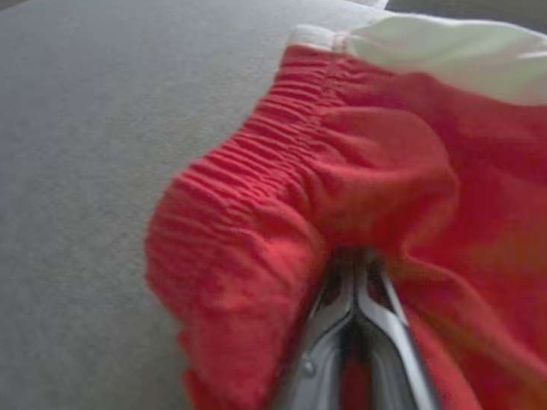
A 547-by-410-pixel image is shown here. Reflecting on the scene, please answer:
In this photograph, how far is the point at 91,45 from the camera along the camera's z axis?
0.318 metres

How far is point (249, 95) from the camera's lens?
0.782 feet

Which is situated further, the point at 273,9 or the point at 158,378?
the point at 273,9

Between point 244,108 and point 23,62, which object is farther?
point 23,62

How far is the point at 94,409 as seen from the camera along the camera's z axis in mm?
136

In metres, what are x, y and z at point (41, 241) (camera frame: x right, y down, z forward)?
(-0.103, 0.016, 0.188)

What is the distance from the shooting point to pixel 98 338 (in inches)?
5.97

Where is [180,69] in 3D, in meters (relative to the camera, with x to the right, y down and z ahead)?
(-0.063, -0.094, 0.271)

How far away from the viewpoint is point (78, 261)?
0.176 m

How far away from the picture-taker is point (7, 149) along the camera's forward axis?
0.239 meters

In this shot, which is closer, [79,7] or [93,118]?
[93,118]

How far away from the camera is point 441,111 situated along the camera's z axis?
0.424 feet

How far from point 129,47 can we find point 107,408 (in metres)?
0.260

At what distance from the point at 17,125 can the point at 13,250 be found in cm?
10.5

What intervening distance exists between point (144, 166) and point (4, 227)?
68mm

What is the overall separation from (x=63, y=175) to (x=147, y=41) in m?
0.149

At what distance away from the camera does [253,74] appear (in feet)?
0.835
